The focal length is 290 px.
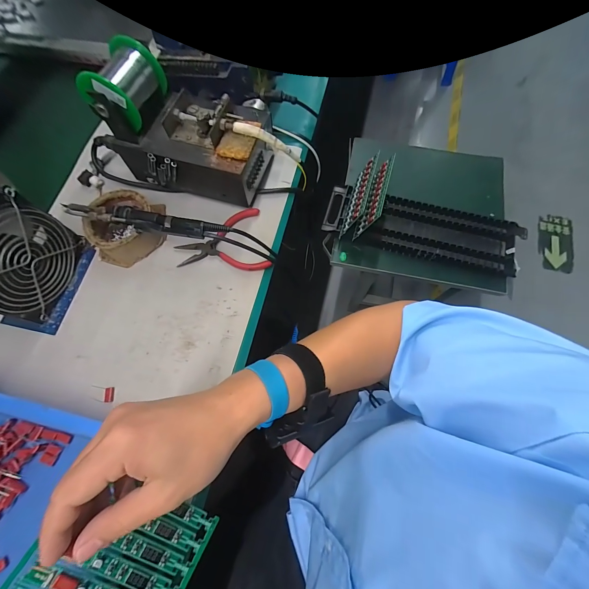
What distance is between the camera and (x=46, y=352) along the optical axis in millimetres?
353

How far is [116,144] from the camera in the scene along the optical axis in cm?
37.5

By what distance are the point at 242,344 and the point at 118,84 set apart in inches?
12.81

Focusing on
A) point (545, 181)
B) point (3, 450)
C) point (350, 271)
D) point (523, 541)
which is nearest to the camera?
point (523, 541)

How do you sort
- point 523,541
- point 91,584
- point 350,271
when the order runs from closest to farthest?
point 523,541, point 91,584, point 350,271

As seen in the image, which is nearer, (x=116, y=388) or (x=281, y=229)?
(x=116, y=388)

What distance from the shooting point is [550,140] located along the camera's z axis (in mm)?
1315

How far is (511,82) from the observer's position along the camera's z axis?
1.38 metres

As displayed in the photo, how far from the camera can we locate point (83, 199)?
0.40 m

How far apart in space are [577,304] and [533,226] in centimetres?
33.8

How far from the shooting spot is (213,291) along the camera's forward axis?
380 mm

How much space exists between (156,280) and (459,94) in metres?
1.74

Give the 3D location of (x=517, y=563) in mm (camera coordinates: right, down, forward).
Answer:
(107, 130, 141)

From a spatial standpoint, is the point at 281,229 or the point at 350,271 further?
the point at 350,271

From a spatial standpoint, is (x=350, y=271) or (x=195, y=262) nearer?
(x=195, y=262)

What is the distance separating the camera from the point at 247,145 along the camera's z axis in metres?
0.36

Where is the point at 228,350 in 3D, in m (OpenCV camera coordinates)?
(-0.080, 0.068, 0.355)

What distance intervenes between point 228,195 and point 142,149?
11.6 centimetres

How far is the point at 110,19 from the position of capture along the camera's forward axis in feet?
2.25

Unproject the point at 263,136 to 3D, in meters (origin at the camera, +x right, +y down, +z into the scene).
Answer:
(-0.038, -0.193, 0.359)

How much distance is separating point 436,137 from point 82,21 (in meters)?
1.34

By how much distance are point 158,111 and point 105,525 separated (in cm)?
44.0

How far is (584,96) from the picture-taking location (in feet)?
4.13
